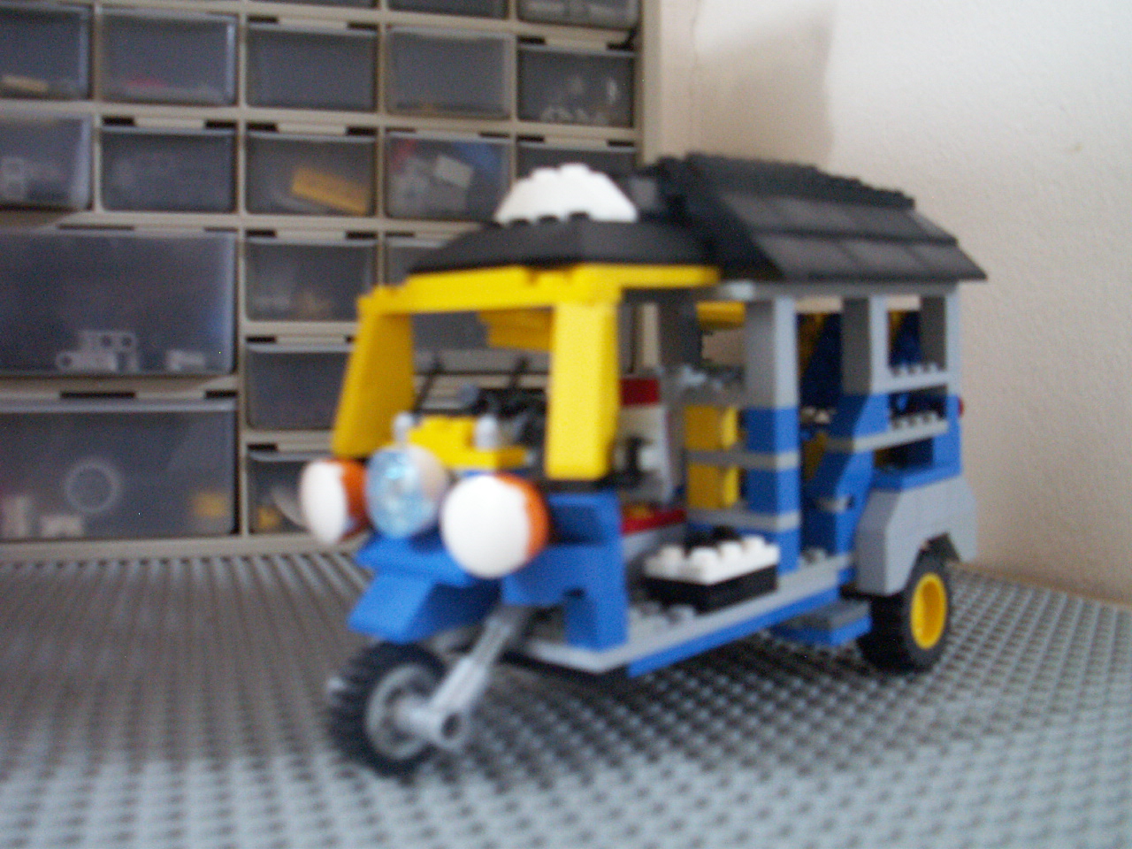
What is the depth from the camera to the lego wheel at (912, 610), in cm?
27.5
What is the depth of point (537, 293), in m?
0.214
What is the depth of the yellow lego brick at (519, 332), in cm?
24.2
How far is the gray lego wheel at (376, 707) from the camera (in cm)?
21.2
